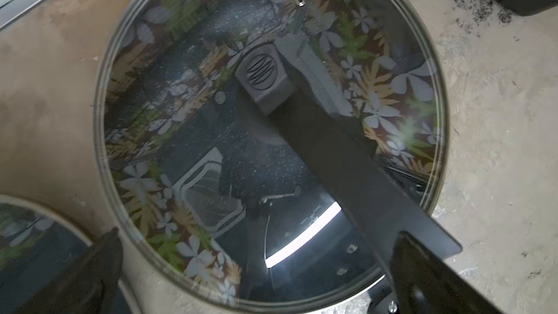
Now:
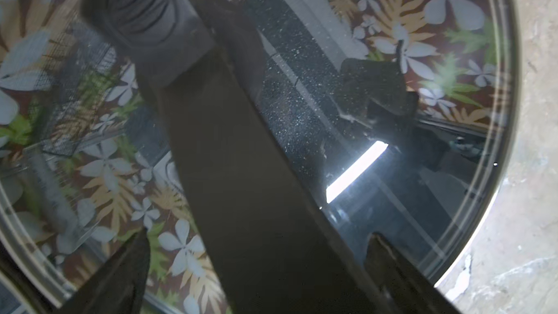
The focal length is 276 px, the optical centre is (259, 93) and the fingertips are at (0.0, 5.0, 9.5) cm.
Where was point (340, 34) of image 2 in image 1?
[334, 93]
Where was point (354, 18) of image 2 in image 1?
[344, 83]
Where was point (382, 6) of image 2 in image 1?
[362, 77]
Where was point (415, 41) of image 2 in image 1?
[384, 104]
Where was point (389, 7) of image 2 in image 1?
[367, 78]
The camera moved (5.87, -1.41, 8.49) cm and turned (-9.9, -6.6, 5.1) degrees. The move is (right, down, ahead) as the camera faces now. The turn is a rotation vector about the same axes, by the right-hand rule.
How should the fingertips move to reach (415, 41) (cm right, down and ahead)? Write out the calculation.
In image 1: (384, 104)
Lens distortion: small
Without the rotation = (384, 104) rotated by (9.9, 6.6, -5.1) degrees = (425, 42)
Disparity in x = 425 − 415 = 10 px
Pixels from centre = 425 − 259 = 166 px
Depth = (focal length × move right − pixels from centre × move ahead) ÷ disparity = (276 × 5.87 − 166 × 8.49) ÷ 10 = (1620.12 − 1409.34) ÷ 10 = 210.78 ÷ 10 = 21.1 cm
Right of the camera ≈ 12.0 cm
Down from the camera ≈ -3.7 cm
From the fingertips = (right, down, depth) − fingertips = (12.0, -3.7, 21.1) − (0.0, 5.0, 9.5) = (12.0, -8.7, 11.6) cm
Between the fingers? no
